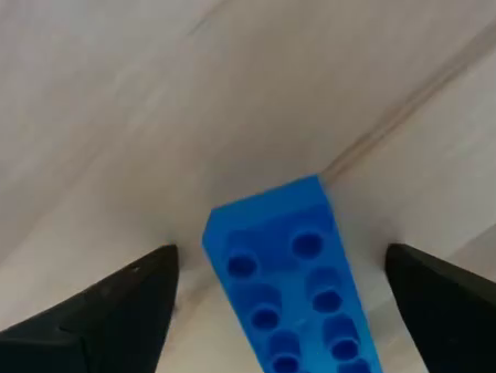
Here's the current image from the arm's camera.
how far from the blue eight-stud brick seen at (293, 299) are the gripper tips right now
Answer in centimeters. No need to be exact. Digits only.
2
